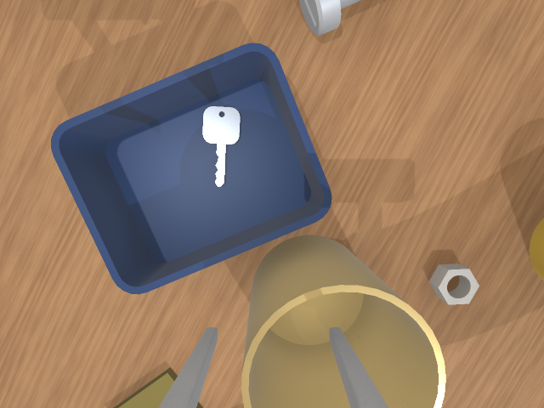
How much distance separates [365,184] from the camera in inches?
9.32

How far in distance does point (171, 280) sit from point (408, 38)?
0.225 metres

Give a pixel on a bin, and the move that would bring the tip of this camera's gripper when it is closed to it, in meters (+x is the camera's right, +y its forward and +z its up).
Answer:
[170,170], offset (-0.072, 0.103, 0.074)

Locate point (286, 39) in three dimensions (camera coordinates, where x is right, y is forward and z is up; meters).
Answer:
(0.010, 0.226, 0.114)

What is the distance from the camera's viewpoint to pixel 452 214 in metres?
0.240

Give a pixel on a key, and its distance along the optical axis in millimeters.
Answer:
(221, 133), 225 millimeters

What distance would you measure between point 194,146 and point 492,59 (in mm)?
220

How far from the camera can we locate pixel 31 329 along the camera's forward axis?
0.241m

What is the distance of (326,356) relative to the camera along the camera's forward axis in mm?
225

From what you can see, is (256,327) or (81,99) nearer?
(256,327)

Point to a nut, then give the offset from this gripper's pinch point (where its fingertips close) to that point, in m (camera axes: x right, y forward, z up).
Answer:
[462, 287], offset (0.140, 0.113, -0.011)

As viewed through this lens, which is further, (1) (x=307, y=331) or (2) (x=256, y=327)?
(1) (x=307, y=331)

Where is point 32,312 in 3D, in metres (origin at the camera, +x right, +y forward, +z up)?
(-0.177, 0.240, -0.080)

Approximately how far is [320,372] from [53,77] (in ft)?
0.879

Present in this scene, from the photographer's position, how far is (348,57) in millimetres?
228

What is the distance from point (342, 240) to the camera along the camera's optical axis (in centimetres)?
24.0

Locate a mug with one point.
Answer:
(303, 332)

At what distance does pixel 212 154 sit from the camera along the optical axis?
229 mm

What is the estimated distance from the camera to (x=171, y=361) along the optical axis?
246 millimetres

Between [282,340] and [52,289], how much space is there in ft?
0.568
